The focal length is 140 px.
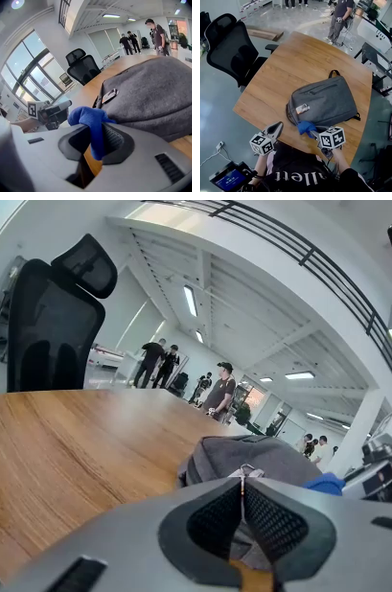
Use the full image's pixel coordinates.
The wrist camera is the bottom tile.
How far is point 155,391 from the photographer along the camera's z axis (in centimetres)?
83.7

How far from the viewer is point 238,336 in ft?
12.614

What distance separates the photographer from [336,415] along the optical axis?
2746 millimetres

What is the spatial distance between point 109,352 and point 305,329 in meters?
4.917

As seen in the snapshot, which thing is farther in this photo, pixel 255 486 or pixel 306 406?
pixel 306 406

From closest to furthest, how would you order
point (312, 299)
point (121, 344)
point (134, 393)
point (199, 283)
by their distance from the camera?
point (134, 393) → point (312, 299) → point (199, 283) → point (121, 344)

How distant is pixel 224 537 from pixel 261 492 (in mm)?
40

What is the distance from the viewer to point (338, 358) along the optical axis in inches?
66.44

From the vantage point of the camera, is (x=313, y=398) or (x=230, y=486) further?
(x=313, y=398)

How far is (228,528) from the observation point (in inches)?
2.87

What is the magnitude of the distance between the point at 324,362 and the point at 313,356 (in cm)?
26.5

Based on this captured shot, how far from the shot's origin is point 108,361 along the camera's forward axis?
4096mm

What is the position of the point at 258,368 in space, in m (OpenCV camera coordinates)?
(2.118, -1.008, 4.665)

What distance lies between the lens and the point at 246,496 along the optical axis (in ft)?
0.286

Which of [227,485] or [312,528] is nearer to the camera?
[312,528]

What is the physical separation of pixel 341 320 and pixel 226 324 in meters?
2.849

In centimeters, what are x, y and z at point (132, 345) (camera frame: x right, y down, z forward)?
(-226.0, -175.6, 507.1)

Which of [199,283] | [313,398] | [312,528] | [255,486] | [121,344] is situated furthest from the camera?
[121,344]

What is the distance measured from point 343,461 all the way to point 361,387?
5.510 feet

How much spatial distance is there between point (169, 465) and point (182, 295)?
14.427 ft

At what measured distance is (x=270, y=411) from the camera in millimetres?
4003

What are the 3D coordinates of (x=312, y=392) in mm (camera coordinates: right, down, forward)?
(3086, -124, 3075)

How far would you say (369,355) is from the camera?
1105mm
